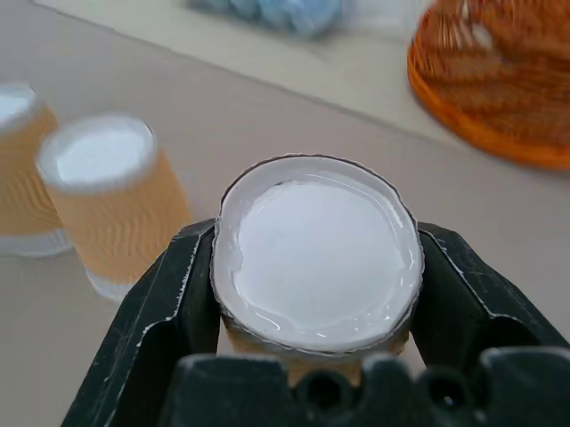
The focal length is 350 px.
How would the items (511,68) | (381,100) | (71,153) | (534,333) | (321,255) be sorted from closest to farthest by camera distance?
(534,333), (321,255), (71,153), (511,68), (381,100)

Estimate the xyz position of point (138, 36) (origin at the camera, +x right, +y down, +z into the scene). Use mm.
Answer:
(-167, -209, 417)

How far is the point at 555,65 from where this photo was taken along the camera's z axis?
0.783ft

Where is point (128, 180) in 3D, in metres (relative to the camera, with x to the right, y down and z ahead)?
(-0.067, -0.014, 0.157)

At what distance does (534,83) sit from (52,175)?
12.05 inches

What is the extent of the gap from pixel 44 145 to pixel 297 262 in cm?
13.9

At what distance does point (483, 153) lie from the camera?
293 millimetres

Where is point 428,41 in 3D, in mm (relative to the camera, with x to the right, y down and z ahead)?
(128, -144, 296)

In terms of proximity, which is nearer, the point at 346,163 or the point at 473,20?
the point at 346,163

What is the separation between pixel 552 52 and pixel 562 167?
0.086 m

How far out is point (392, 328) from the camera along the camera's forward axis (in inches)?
2.69

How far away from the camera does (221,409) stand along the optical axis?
0.162 feet

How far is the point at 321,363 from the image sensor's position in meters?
0.067

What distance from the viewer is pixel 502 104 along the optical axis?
26.4 centimetres

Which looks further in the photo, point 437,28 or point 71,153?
point 437,28

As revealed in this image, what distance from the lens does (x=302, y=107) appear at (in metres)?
0.330

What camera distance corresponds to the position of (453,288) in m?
0.067

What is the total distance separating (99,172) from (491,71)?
0.904 feet

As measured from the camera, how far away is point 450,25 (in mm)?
279

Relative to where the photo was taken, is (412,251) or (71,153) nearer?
(412,251)

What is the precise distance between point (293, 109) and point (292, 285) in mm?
273

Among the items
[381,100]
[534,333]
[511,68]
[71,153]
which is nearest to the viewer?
[534,333]

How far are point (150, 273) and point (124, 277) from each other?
13.9cm
